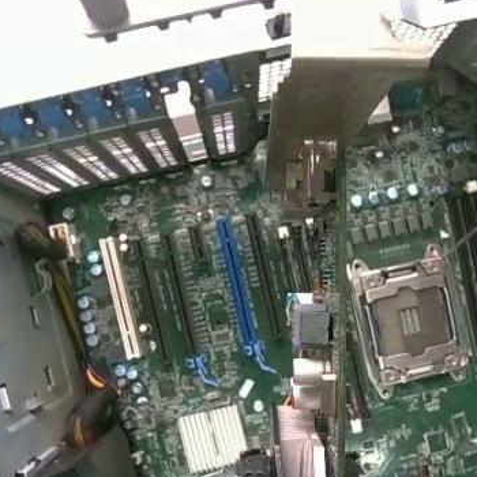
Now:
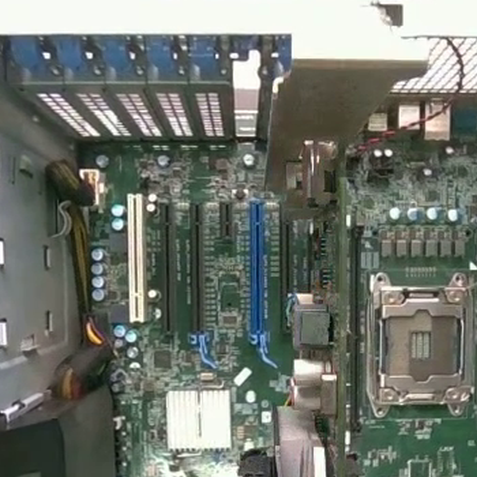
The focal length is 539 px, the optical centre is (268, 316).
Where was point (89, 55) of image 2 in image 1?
[29, 121]
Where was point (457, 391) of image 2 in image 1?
[455, 357]
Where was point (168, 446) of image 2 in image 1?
[190, 470]
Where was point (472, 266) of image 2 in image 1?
[443, 234]
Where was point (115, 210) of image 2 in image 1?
[91, 257]
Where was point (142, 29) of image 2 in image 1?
[71, 87]
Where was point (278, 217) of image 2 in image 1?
[247, 229]
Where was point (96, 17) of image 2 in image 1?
[24, 86]
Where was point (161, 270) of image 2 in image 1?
[147, 304]
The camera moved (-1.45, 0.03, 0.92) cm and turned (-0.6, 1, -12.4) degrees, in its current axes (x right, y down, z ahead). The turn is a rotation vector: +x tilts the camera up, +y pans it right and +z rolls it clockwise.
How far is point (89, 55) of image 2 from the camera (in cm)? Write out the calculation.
Match in image 1: (29, 121)
Lens distortion: small
Without the rotation = (29, 121) rotated by (0.6, -1, 12.4) degrees = (65, 65)
Parallax in x = 65 - 89 = -24 px
Pixels from centre = 65 - 268 = -203 px
Depth = (focal length * move right - pixels from centre * move ahead) / parallax = (539 * (-1.45) - (-203) * 0.92) / (-24) = (-781.55 - (-186.76)) / (-24) = -594.79 / (-24) = 24.8 cm
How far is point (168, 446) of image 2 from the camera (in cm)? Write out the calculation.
Match in image 1: (190, 470)
Lens distortion: small
Without the rotation = (190, 470) rotated by (0.6, -1, 12.4) degrees = (150, 443)
Parallax in x = 150 - 168 = -18 px
Pixels from centre = 150 - 268 = -118 px
Depth = (focal length * move right - pixels from centre * move ahead) / parallax = (539 * (-1.45) - (-118) * 0.92) / (-18) = (-781.55 - (-108.56)) / (-18) = -672.99 / (-18) = 37.4 cm
